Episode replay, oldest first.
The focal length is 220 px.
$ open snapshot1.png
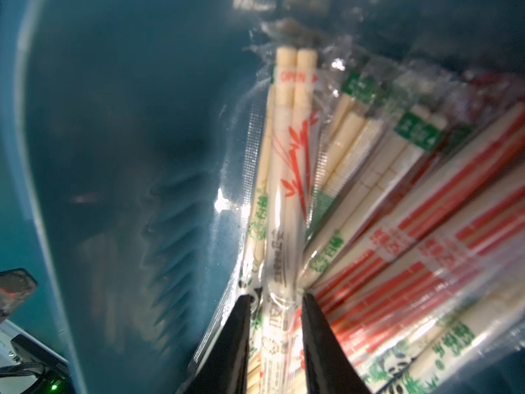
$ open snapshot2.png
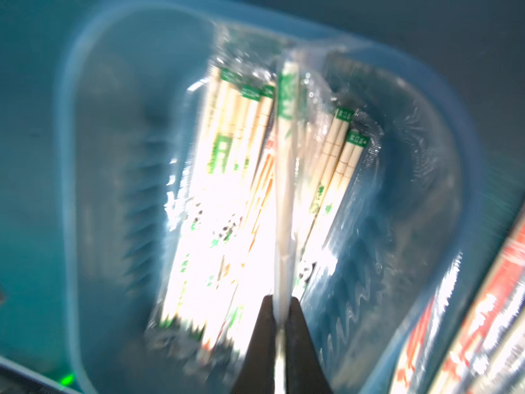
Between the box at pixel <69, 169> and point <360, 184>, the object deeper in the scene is point <360, 184>.
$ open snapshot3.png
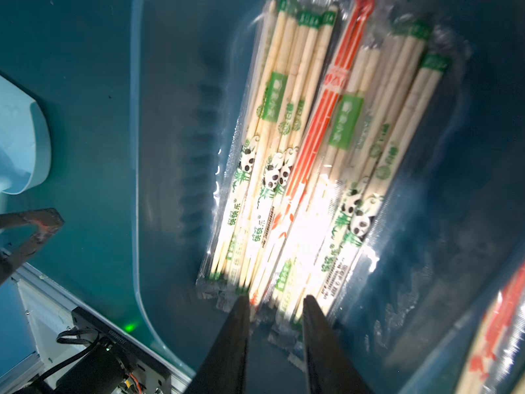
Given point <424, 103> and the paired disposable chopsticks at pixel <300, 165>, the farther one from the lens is the paired disposable chopsticks at pixel <300, 165>.
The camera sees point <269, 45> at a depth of 125 millimeters.
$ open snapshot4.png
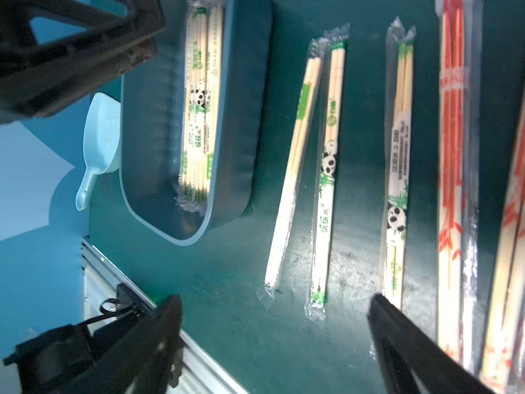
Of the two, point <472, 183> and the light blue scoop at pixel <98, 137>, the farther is the light blue scoop at pixel <98, 137>.
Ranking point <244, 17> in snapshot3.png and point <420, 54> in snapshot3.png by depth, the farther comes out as point <244, 17> in snapshot3.png.
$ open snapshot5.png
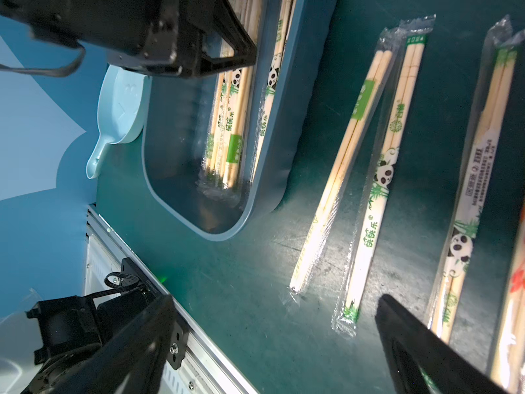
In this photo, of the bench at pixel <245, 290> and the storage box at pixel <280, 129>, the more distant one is the bench.
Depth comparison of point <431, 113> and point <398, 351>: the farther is point <431, 113>.
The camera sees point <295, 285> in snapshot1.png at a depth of 85 millimeters.
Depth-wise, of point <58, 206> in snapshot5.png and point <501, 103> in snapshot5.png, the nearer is point <501, 103> in snapshot5.png.
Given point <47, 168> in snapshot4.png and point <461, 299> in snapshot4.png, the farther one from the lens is point <47, 168> in snapshot4.png.
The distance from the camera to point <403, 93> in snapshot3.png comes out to 102 millimeters.
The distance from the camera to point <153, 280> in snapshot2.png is 174 millimeters.
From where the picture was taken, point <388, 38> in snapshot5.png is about 153 millimeters away.
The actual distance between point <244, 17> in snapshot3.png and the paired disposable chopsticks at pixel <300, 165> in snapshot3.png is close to 83 millimeters.
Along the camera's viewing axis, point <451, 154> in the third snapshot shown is 108 millimeters out.
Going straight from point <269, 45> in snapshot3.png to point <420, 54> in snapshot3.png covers 77 millimeters.
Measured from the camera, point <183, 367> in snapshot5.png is 332 millimeters away.
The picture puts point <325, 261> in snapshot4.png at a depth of 189 millimeters.
